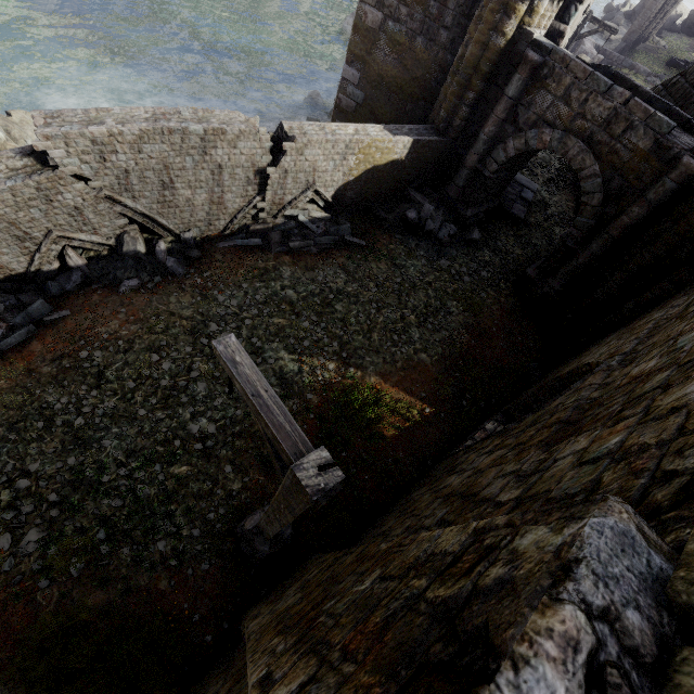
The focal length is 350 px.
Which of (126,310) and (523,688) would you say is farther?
(126,310)

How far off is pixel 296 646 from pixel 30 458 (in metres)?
6.70

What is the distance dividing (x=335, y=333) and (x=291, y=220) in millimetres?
3641

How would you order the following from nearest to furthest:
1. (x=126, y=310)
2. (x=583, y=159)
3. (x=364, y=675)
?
1. (x=364, y=675)
2. (x=126, y=310)
3. (x=583, y=159)

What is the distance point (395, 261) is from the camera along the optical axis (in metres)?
10.7

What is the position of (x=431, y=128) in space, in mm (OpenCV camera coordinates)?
(2660, -6917, 10984)

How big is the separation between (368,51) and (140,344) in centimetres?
1174

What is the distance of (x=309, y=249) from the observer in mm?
10039

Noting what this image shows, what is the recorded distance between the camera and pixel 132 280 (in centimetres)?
833

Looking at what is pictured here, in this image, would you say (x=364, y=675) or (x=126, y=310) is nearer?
(x=364, y=675)

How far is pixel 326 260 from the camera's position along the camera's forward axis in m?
10.0

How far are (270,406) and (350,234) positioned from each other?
8.84 metres

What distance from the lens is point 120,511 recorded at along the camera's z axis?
6031mm

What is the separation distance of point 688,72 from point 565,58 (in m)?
7.33

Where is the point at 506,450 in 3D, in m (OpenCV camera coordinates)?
(2.04, 1.32, 4.43)

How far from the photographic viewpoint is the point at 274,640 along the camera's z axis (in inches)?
98.3

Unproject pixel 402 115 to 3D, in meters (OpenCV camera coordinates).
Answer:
(1.97, -8.18, 12.27)

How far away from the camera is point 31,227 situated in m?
7.30

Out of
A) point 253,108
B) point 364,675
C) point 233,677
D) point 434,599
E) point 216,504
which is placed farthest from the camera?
point 253,108

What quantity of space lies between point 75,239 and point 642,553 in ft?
33.8

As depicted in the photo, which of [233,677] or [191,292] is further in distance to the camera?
[191,292]

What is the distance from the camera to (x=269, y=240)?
31.5 ft

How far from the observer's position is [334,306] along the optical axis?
930cm
